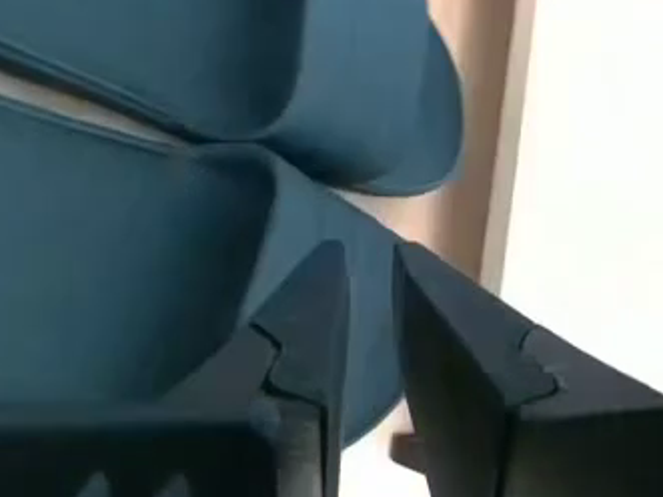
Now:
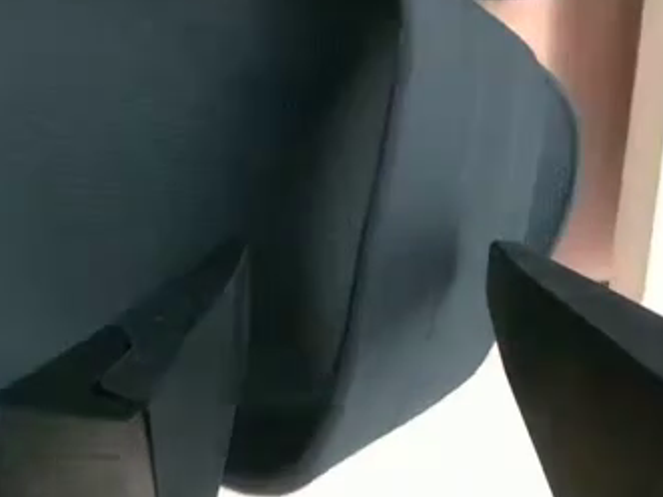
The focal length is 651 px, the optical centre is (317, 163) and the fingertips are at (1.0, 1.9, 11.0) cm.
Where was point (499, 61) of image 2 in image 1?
[350, 233]
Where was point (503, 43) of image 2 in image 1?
[354, 222]
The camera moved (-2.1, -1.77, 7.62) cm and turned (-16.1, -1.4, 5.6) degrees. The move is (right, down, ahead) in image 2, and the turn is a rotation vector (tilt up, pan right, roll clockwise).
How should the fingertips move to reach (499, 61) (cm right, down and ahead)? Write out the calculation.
Same point in image 1: (350, 233)
Lens distortion: small
Without the rotation = (350, 233) rotated by (16.1, 1.4, -5.6) degrees = (364, 44)
Parallax in x = 364 - 499 = -135 px
Pixels from centre = 364 - 317 = 47 px
Depth = (focal length * move right - pixels from centre * move ahead) / parallax = (651 * (-2.1) - 47 * 7.62) / (-135) = (-1367.1 - 358.14) / (-135) = -1725.24 / (-135) = 12.8 cm
Right of the camera = (x - centre x) * depth / focal length = (499 - 317) * 12.8 / 651 = 3.6 cm
Down from the camera = (y - centre y) * depth / focal length = (61 - 163) * 12.8 / 651 = -2.0 cm
Offset = (right, down, depth) - fingertips = (3.6, -2.0, 12.8) - (1.0, 1.9, 11.0) = (2.6, -3.9, 1.8) cm
Between the fingers? no
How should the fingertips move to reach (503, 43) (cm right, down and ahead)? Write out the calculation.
Same point in image 1: (354, 222)
Lens distortion: small
Without the rotation = (354, 222) rotated by (16.1, 1.4, -5.6) degrees = (367, 33)
Parallax in x = 367 - 503 = -136 px
Pixels from centre = 367 - 317 = 50 px
Depth = (focal length * move right - pixels from centre * move ahead) / parallax = (651 * (-2.1) - 50 * 7.62) / (-136) = (-1367.1 - 381) / (-136) = -1748.1 / (-136) = 12.9 cm
Right of the camera = (x - centre x) * depth / focal length = (503 - 317) * 12.9 / 651 = 3.7 cm
Down from the camera = (y - centre y) * depth / focal length = (43 - 163) * 12.9 / 651 = -2.4 cm
Offset = (right, down, depth) - fingertips = (3.7, -2.4, 12.9) - (1.0, 1.9, 11.0) = (2.7, -4.3, 1.9) cm
Between the fingers? no
